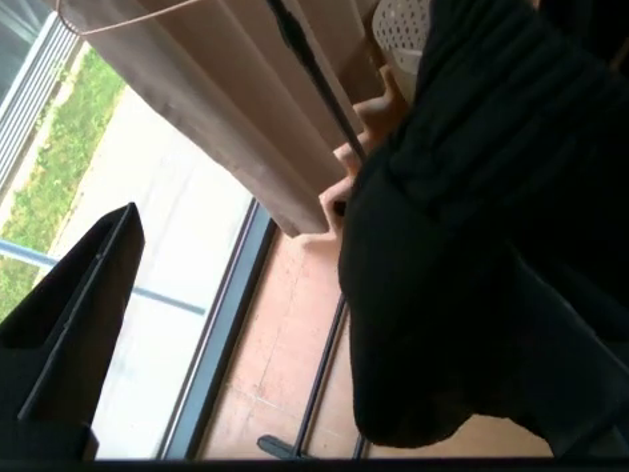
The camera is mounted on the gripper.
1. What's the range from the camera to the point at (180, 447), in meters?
~1.229 m
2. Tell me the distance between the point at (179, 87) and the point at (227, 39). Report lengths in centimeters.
~8.0 cm
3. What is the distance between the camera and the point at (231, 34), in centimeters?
~49.9 cm
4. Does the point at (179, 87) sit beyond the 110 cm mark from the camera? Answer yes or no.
No
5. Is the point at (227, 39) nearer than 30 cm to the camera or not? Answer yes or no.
No
